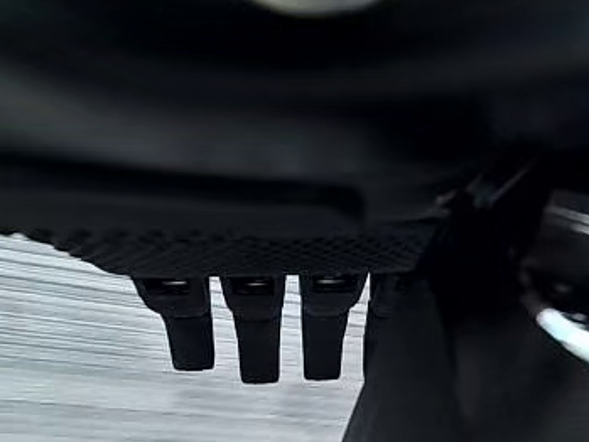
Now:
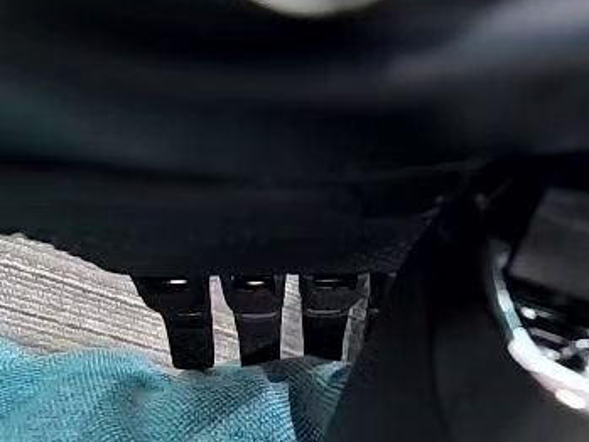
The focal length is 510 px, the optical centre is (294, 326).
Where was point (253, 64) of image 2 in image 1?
on the gripper
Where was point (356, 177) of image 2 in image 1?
on the gripper
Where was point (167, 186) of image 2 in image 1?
on the gripper
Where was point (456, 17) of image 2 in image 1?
on the gripper
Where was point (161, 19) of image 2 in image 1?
on the gripper
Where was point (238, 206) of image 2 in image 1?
on the gripper
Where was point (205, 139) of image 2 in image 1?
on the gripper
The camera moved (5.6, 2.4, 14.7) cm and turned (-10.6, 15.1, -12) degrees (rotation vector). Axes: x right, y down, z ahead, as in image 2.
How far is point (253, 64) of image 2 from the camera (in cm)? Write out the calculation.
Match in image 1: it moves with the camera, so can't triangulate
Depth by eye ≈ 5.1 cm
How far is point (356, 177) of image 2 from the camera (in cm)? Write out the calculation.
Match in image 1: it moves with the camera, so can't triangulate
Depth by eye ≈ 6.5 cm
